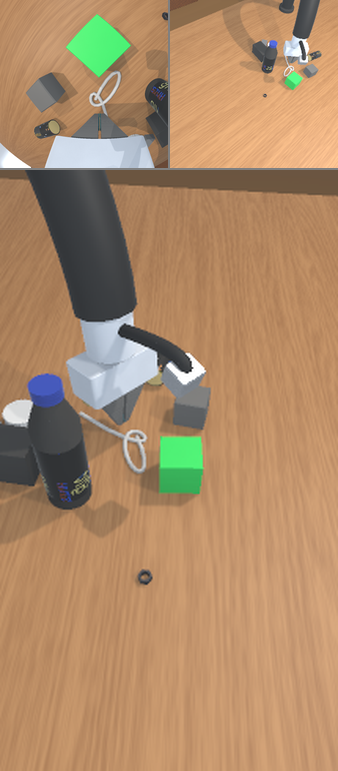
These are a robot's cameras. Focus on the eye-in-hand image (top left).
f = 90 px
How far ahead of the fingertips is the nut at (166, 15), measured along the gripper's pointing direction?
Roughly 0.031 m.

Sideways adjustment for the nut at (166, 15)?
Right: 0.118 m.

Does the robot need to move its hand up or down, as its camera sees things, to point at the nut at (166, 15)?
Up.

